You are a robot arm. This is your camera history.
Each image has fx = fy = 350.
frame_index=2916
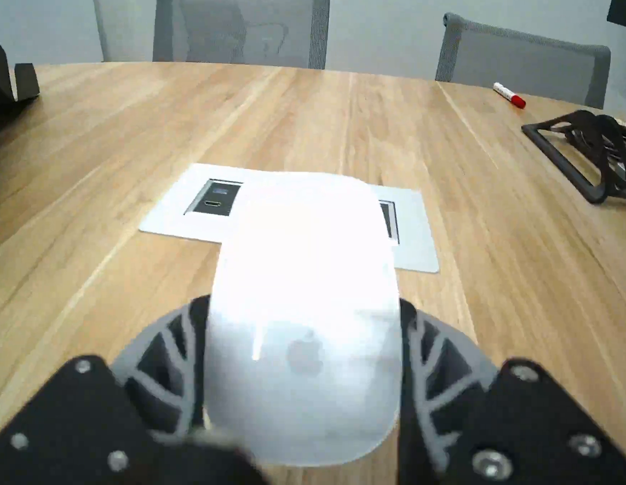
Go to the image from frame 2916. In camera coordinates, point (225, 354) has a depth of 97 mm.
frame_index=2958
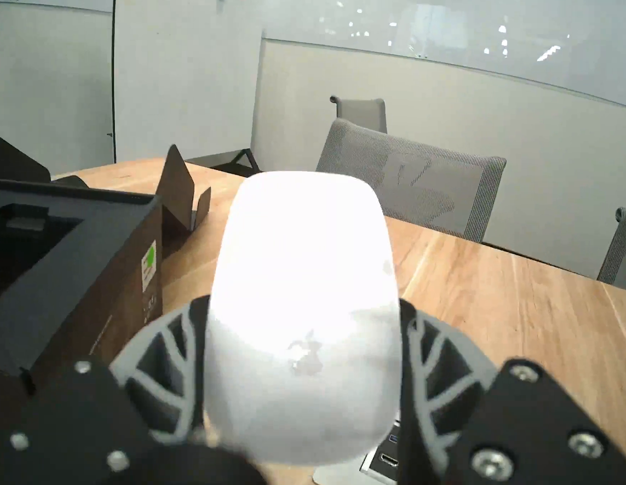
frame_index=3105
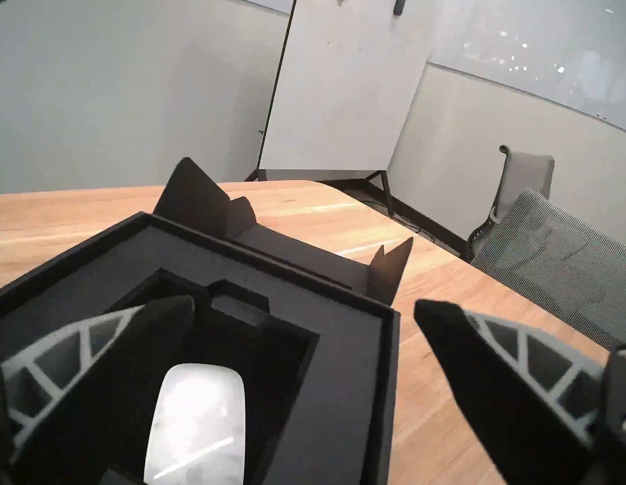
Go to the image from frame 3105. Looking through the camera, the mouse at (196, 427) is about 210 mm away.
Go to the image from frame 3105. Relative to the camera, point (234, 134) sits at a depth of 2046 mm.
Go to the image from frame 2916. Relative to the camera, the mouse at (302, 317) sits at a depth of 99 mm.
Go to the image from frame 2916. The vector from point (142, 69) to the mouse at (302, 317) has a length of 787 mm.
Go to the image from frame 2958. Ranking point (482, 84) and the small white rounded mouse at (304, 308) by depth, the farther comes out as point (482, 84).
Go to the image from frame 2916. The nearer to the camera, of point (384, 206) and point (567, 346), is point (567, 346).
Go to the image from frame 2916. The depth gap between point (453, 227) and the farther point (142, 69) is 361 mm.
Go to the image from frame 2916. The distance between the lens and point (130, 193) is 319 mm.
